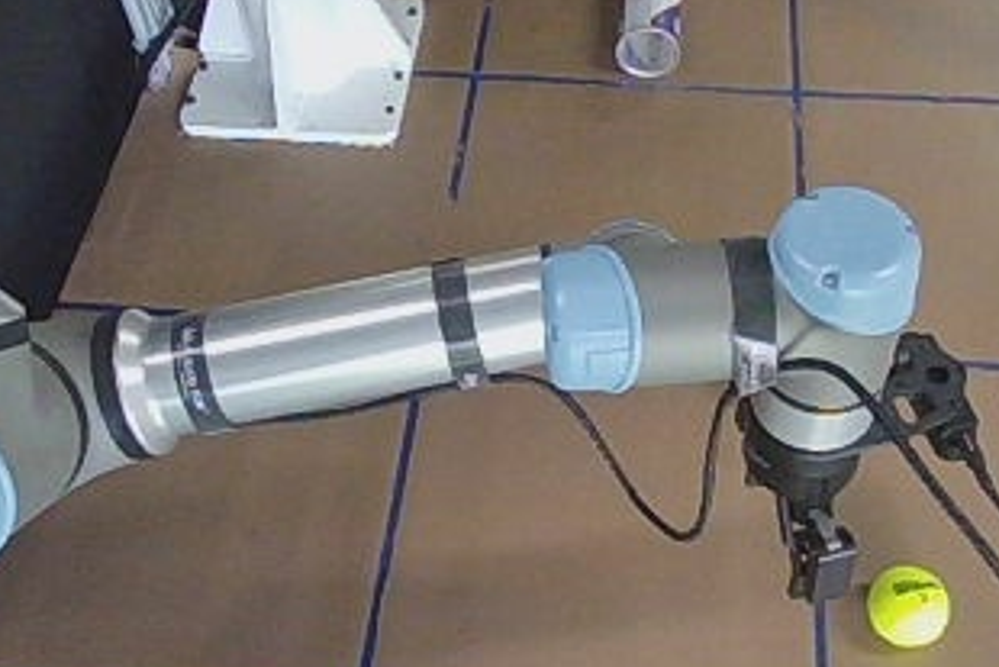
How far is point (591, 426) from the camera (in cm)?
118.2
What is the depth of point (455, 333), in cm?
72.4
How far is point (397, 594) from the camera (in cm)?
108.3
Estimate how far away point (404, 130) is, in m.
1.418
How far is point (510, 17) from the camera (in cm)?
154.3
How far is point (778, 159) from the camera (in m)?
1.398
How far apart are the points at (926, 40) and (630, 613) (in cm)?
88.0
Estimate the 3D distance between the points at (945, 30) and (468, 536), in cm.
92.4
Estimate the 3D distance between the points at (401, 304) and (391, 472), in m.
0.458
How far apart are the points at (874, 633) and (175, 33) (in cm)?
105.3
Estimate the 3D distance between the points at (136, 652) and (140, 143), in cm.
64.3
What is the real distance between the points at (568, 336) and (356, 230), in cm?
78.9
